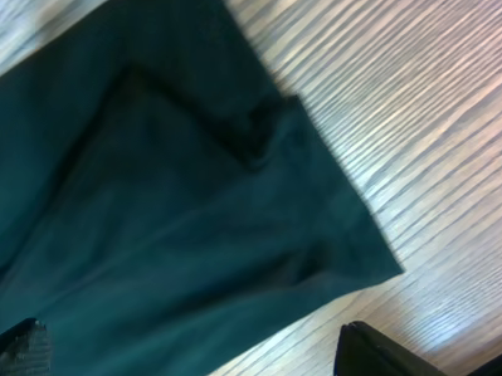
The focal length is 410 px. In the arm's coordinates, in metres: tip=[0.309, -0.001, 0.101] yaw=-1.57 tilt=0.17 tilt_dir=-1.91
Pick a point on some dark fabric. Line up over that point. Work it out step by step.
Dark fabric: at (122, 203)
Going straight down, the gripper lands at: (156, 163)
Gap right in the picture ≈ -0.017 m
Gap up in the picture ≈ -0.019 m
Picture right, in the arm's axes = (cos(yaw), sin(yaw)) = (cos(-1.57), sin(-1.57)) = (0.001, -1.000)
Picture up, in the arm's axes = (-sin(yaw), cos(yaw)) = (1.000, 0.001)
Move = gap right * picture right + gap up * picture up = -0.017 * (0.001, -1.000) + (-0.019) * (1.000, 0.001) = (-0.019, 0.017) m
Goal = tip + move = (0.309, -0.001) + (-0.019, 0.017) = (0.290, 0.016) m
Length of the move = sqrt((-0.019)^2 + 0.017^2) = 0.025 m
Lined up to begin with (within 0.02 m)? 0.025 >= 0.02, so no
